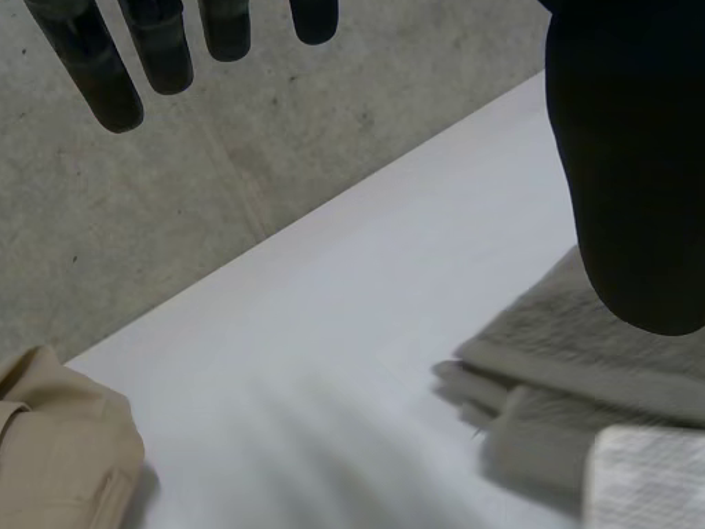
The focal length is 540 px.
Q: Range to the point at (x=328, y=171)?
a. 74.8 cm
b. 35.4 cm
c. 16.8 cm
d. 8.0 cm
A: a. 74.8 cm
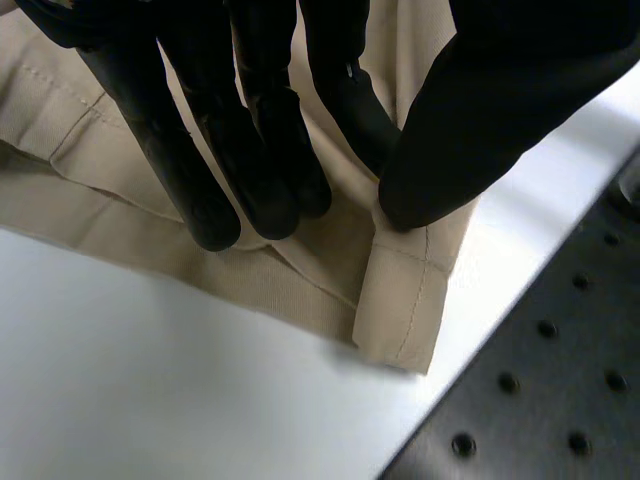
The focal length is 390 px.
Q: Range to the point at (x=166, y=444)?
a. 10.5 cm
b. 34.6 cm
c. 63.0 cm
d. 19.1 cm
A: d. 19.1 cm
